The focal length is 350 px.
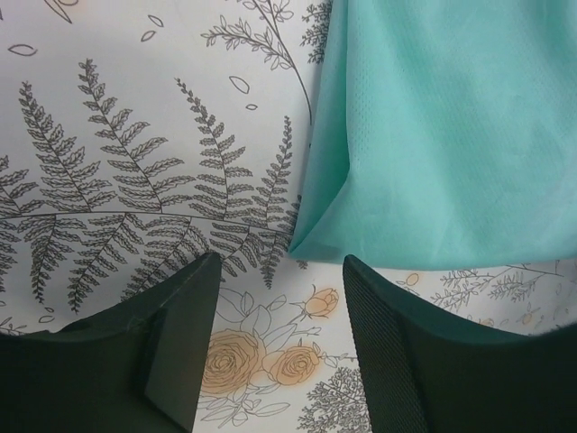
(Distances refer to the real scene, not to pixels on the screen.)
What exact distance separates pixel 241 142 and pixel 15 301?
10.2 cm

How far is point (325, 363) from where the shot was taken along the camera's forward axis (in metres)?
0.200

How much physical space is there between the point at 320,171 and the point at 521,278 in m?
0.187

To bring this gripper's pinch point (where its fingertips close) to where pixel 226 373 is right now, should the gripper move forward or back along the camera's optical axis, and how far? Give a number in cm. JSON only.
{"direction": "forward", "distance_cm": 2.7}

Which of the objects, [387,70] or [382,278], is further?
[387,70]

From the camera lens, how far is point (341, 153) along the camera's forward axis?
0.469 ft

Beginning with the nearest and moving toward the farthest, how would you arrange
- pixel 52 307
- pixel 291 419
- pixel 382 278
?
pixel 382 278 → pixel 52 307 → pixel 291 419

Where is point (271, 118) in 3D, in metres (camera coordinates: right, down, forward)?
(-0.004, -0.040, 0.140)

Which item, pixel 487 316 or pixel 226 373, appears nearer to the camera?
pixel 226 373

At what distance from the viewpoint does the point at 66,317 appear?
13.7 cm

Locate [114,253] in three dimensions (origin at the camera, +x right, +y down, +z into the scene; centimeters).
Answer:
(-6.4, 1.3, 13.6)

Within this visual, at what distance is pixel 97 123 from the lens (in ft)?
0.389

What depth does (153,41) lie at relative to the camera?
0.116 m

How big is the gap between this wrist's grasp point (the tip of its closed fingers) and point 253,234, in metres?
0.017

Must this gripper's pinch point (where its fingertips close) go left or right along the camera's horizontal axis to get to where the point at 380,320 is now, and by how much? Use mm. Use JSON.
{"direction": "right", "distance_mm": 27}

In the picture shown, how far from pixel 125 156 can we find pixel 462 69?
0.135m

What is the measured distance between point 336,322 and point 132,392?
0.458 ft

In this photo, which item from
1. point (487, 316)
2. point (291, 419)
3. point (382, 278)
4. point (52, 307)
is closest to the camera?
point (382, 278)

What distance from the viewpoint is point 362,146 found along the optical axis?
5.37 inches

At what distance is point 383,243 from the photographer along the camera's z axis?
0.155 m

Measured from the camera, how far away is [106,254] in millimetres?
135

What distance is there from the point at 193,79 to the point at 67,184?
0.187 feet

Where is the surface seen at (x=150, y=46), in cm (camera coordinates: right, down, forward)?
(-4.4, -5.7, 11.6)

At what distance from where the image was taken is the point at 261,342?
17.7cm

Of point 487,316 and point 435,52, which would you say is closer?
point 435,52

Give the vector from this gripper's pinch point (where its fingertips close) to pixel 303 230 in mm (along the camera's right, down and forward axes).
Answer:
(11, -13, 8)

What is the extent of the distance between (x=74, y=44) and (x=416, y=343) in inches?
4.97
